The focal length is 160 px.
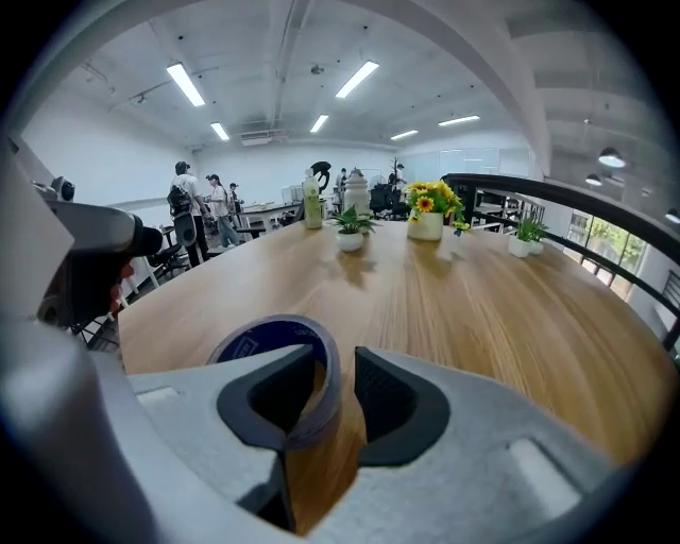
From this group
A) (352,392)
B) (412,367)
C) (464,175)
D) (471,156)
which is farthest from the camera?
(471,156)

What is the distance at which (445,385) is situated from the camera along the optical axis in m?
0.05

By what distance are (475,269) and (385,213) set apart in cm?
451.9

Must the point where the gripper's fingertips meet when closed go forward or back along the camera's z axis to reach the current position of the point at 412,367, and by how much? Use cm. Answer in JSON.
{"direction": "back", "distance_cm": 3.5}

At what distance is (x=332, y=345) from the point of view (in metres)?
0.11

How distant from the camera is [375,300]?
0.683ft

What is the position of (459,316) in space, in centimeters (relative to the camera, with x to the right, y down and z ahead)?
(14.9, 5.6, 16.4)

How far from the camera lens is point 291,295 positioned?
22.9cm

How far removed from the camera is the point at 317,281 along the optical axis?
0.26 meters

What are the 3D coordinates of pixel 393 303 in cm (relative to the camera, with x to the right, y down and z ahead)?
(7.3, 4.3, 19.9)

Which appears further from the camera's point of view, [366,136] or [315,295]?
[366,136]

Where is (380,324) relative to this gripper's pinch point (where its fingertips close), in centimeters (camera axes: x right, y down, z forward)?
(5.5, 0.7, 6.3)

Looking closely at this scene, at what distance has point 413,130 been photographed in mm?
3819

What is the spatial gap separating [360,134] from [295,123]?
7.139ft

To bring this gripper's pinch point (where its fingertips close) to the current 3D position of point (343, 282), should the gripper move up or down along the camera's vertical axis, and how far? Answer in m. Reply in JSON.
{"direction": "up", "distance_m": 0.034}

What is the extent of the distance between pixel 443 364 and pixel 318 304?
0.516 ft

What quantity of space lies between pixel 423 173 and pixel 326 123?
3.52 meters

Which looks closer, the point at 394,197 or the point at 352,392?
the point at 352,392

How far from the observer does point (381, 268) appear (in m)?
0.29

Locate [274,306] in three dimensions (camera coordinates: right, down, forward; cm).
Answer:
(-8.6, 5.0, 20.9)

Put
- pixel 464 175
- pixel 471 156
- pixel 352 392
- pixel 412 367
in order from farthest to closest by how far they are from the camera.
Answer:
pixel 471 156
pixel 464 175
pixel 352 392
pixel 412 367

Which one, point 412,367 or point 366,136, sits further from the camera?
point 366,136

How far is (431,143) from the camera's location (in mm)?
3852

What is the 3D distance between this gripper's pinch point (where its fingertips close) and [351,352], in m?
0.05

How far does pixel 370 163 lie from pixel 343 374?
20.696ft

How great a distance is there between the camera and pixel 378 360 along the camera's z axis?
0.270 ft

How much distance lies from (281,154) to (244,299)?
5.74 metres
